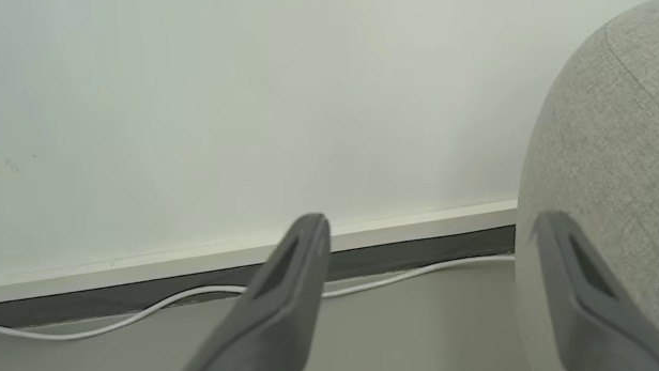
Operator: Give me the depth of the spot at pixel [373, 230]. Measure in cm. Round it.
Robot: 50 centimetres, roughly.
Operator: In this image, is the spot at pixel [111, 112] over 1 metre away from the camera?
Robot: no
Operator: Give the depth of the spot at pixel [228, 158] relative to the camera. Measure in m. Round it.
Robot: Roughly 0.48 metres.
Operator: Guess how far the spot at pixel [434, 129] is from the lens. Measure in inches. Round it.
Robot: The depth is 18 inches.
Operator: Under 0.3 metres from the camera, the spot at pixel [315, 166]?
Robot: no
